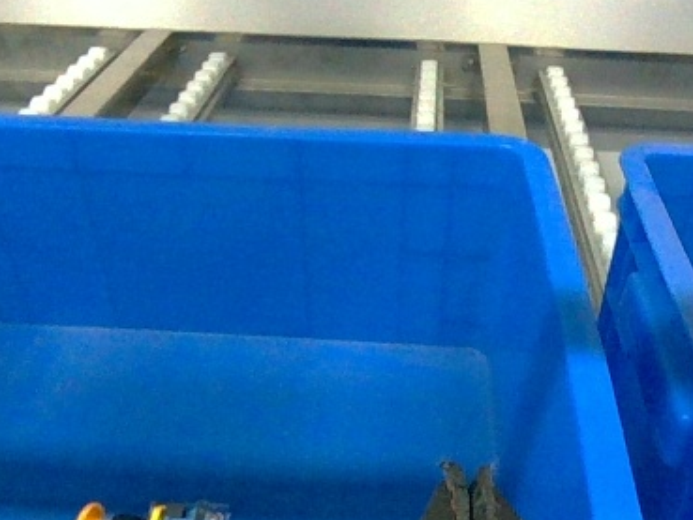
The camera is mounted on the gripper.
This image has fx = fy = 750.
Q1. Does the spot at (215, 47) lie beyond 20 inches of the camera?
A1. yes

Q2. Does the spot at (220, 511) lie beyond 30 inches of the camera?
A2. no

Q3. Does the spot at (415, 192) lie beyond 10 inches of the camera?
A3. yes

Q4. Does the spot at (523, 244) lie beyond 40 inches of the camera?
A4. no

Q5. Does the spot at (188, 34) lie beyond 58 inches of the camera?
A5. no

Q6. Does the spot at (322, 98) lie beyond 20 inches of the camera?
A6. yes

